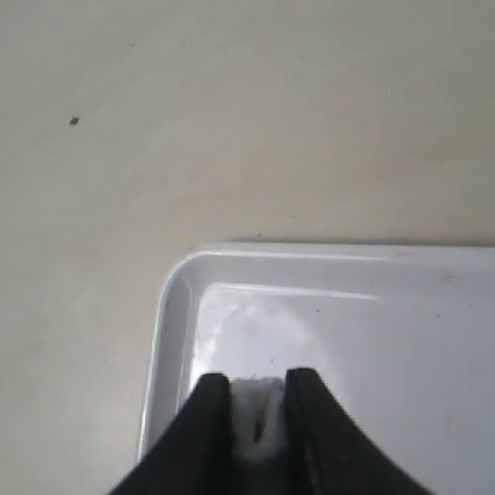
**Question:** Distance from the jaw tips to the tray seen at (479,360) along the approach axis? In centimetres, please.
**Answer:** 7.1

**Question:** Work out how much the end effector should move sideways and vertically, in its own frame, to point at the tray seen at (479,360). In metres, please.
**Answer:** 0.076 to the right / 0.027 down

